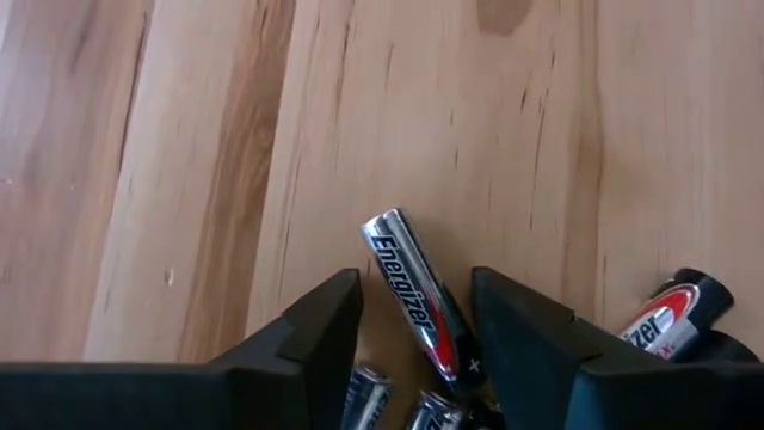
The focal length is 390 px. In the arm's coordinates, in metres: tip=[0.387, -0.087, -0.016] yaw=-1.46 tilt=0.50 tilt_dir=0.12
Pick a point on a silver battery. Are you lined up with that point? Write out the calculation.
Silver battery: at (414, 293)
Going straight down, the gripper lands at: (420, 285)
Offset right in the image ≈ -0.002 m
Offset up in the image ≈ -0.001 m
Image right, in the arm's axes = (cos(yaw), sin(yaw)) = (cos(-1.46), sin(-1.46)) = (0.111, -0.994)
Image up, in the arm's axes = (-sin(yaw), cos(yaw)) = (0.994, 0.111)
Move = offset right · image right + offset up · image up = -0.002 · (0.111, -0.994) + (-0.001) · (0.994, 0.111) = (-0.001, 0.002) m
Goal = tip + move = (0.387, -0.087) + (-0.001, 0.002) = (0.386, -0.085) m
Distance to move = √((-0.001)² + 0.002²) = 0.002 m
Lined up (within 0.02 m)? 0.002 < 0.02, so yes
